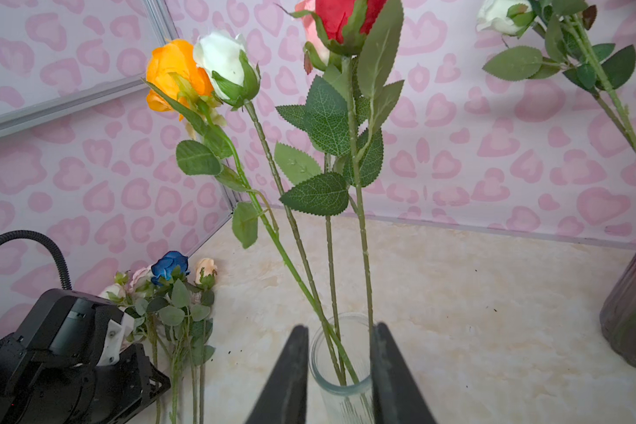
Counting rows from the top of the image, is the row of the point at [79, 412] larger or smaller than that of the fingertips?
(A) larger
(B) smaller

A

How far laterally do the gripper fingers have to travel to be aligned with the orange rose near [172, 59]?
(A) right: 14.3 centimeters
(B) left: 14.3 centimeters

B

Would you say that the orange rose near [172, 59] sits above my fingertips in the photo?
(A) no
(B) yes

B

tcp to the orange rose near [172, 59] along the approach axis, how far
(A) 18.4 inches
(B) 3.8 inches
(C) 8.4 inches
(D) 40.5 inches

C

